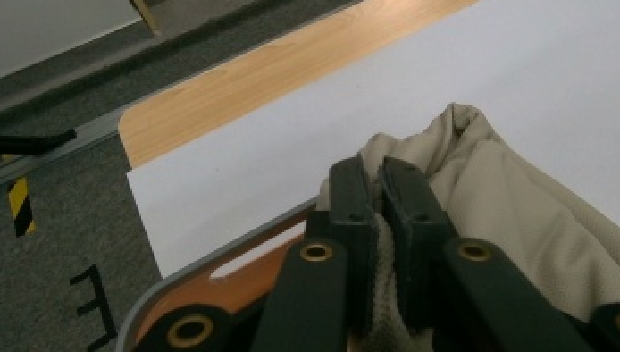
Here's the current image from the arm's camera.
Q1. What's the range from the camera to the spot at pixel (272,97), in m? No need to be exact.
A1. 0.42 m

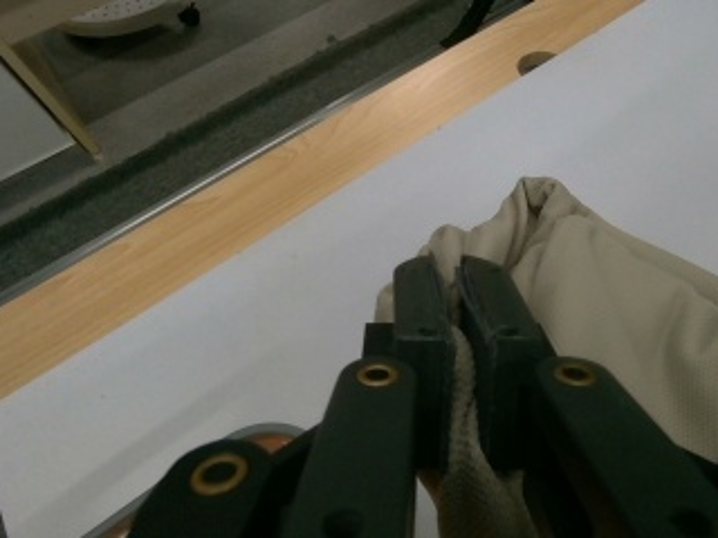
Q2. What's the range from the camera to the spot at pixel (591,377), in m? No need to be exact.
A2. 0.07 m

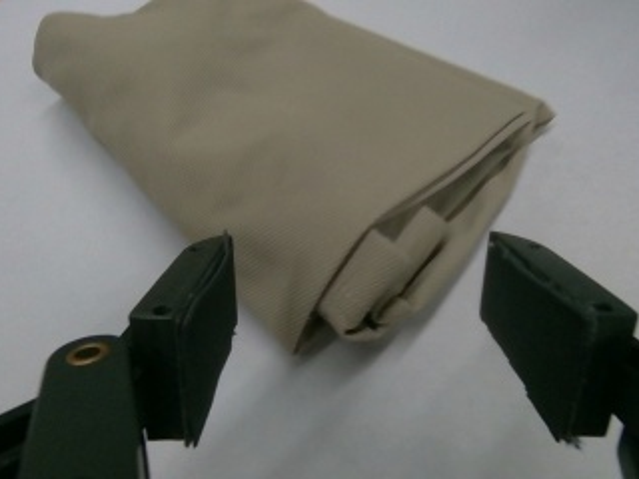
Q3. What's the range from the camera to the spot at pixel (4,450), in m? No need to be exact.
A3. 0.06 m

